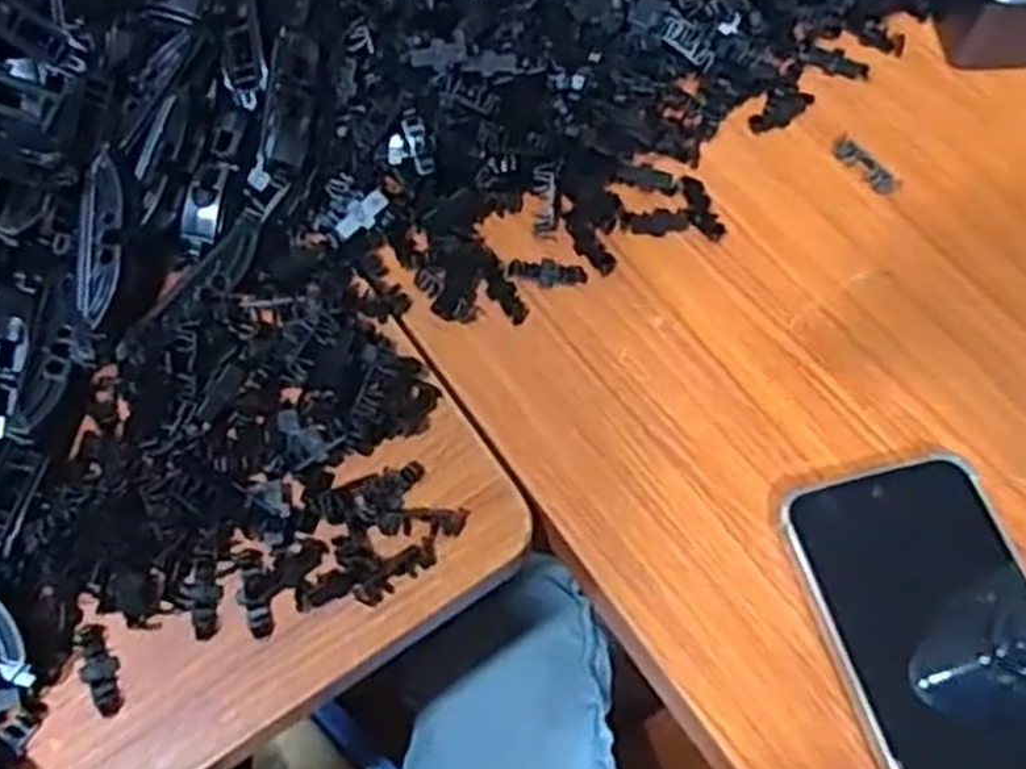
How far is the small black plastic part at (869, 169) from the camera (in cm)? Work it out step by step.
Edge pixels: (834, 140), (896, 192)
Physical span ~ 3.9 cm
Span in the image = sqrt((896 - 834)**2 + (192 - 140)**2) = 81 px
Focal length ~ 970 px
Depth = focal length * physical span / span in the image = 970 * 3.9 / 81 = 46.7 cm
